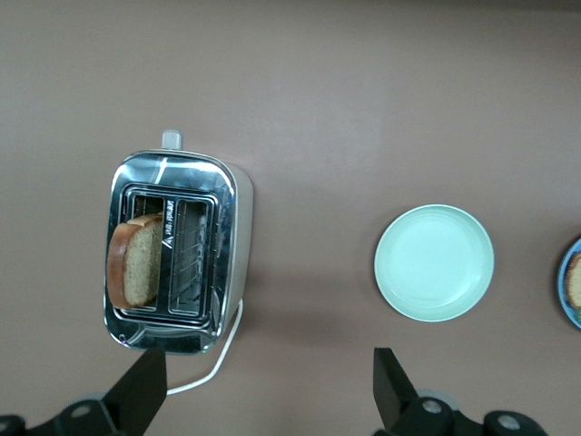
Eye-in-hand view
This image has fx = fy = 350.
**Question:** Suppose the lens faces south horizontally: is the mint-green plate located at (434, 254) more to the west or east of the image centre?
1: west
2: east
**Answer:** 1

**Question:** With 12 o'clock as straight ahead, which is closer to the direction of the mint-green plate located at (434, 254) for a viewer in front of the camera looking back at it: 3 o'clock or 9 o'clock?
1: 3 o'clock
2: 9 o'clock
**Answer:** 2

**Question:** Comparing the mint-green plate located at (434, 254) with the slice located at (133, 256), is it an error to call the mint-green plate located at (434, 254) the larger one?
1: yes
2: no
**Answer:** 2

